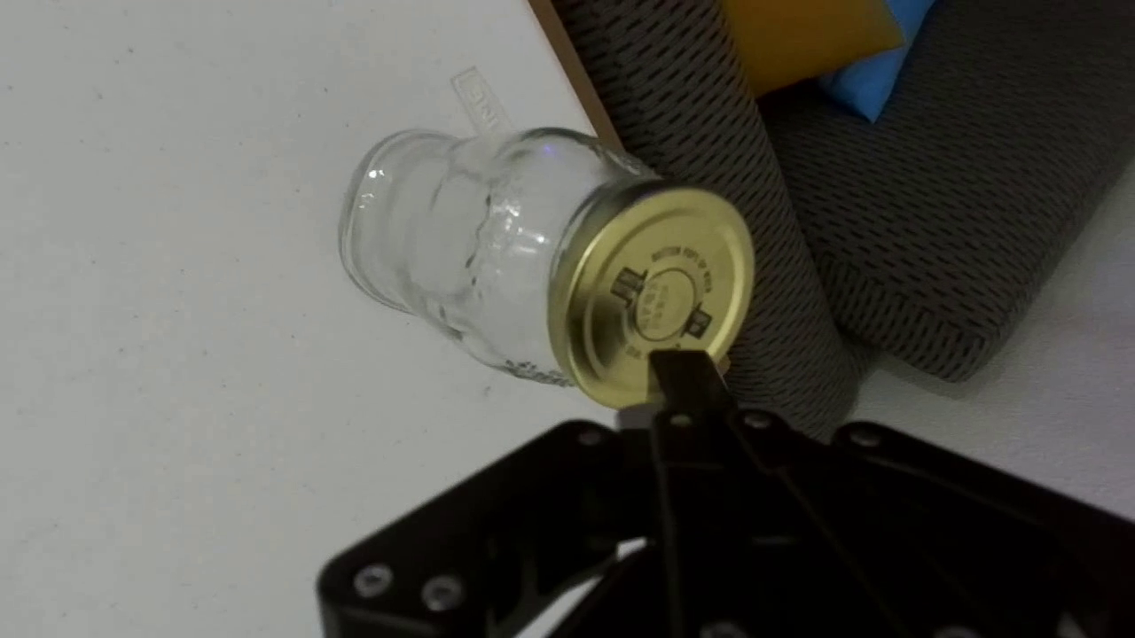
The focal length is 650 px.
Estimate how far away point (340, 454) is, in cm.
32.2
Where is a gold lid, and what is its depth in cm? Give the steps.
Location: (652, 277)
Endpoints: (606, 405), (690, 188)
Span in the image = √((690 - 606)² + (405 - 188)²) = 233 px
Real span ≈ 6.3 cm
Distance = focal length · real span / span in the image = 650 · 6.3 / 233 = 17.6 cm
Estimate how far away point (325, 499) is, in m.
0.324
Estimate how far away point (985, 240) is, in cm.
59.8
